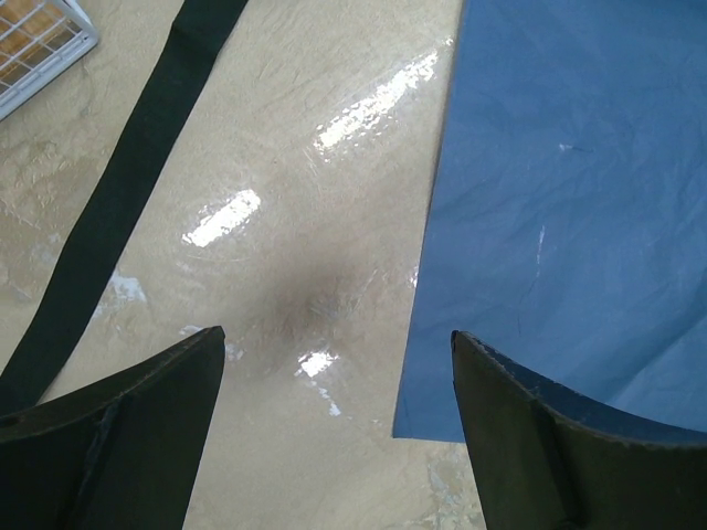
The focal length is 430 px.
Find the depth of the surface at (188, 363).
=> Estimated at 0.116 m.
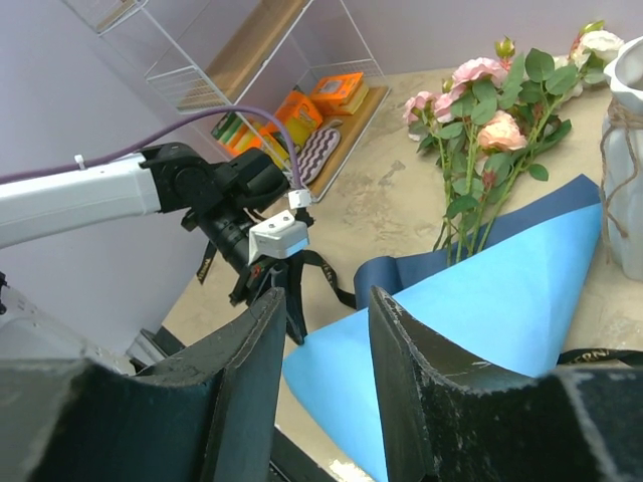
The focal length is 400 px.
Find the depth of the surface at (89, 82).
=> Estimated at 0.661 m.
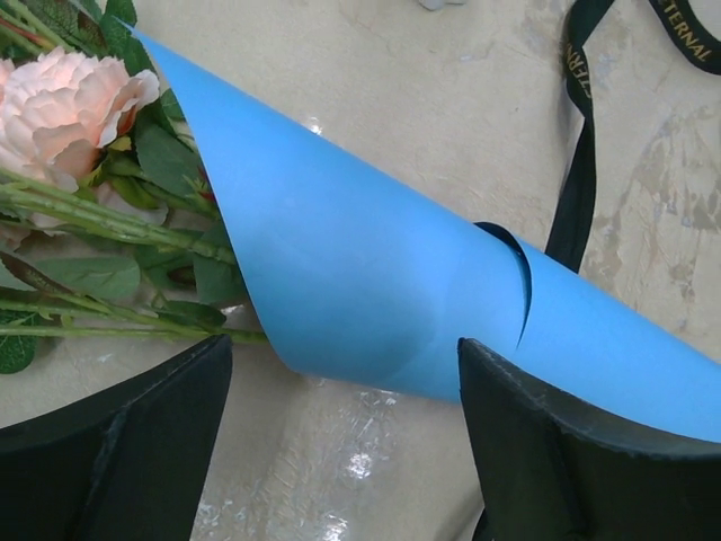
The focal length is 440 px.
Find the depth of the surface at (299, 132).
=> Estimated at 0.157 m.
